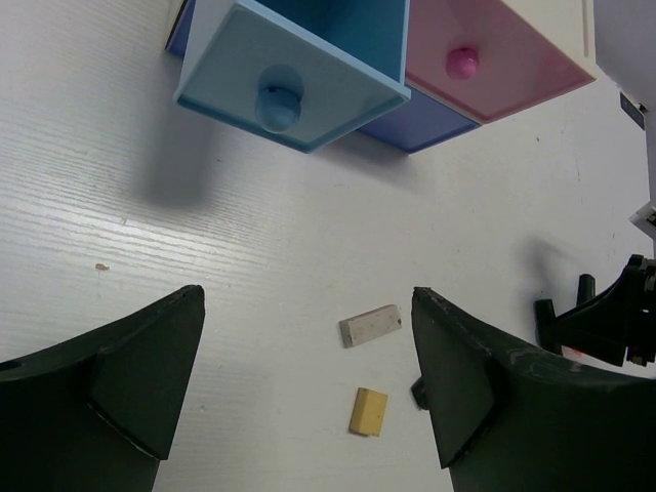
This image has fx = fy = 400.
Operator: How much left-right adjustment before the fingers are lined up with the pink drawer near x=477, y=56? No need to be exact.
Robot: 10 centimeters to the right
Operator: How much left-right adjustment before the fingers are lined up with the grey-white eraser near x=361, y=328? No need to be exact.
Robot: 4 centimeters to the right
Operator: What forward advance puts the fingertips level with the grey-white eraser near x=361, y=328? No need to be exact.
Robot: 7 centimeters
Operator: how far is the light blue drawer near x=297, y=72 in front of gripper along the direction its pointing
No need to be exact.
Robot: 6 centimeters
